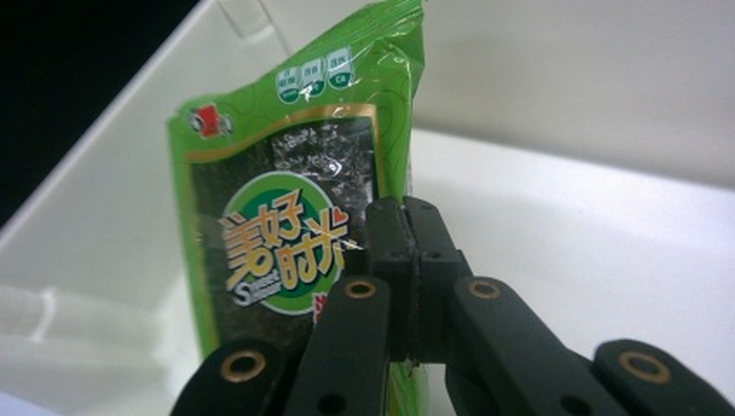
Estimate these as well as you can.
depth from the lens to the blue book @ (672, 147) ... blue book not found
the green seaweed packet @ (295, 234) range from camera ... 12.1 centimetres
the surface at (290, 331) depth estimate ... 12.2 centimetres
